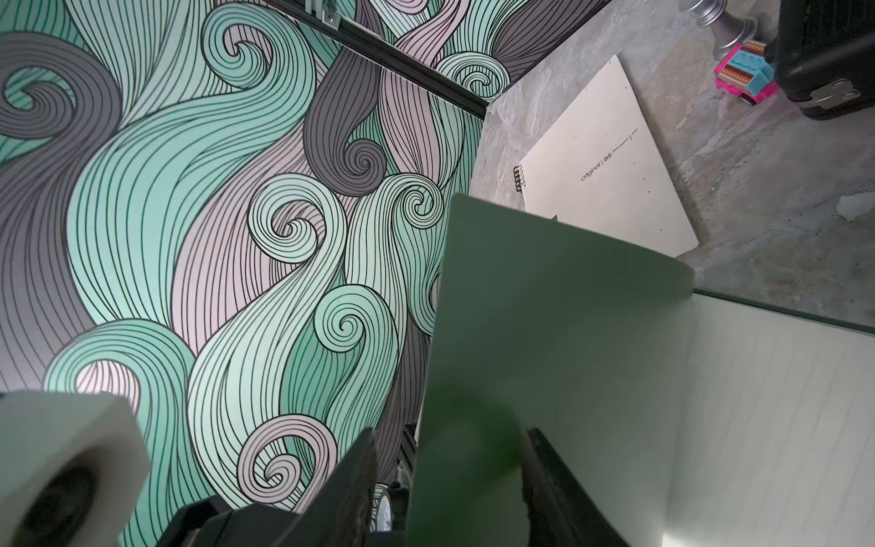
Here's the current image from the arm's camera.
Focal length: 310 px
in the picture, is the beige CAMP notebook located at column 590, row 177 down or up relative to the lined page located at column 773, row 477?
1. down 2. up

2. up

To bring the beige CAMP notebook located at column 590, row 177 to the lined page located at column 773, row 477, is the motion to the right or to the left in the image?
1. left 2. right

2. right

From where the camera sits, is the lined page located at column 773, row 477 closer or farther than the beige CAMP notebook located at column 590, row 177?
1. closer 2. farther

1. closer

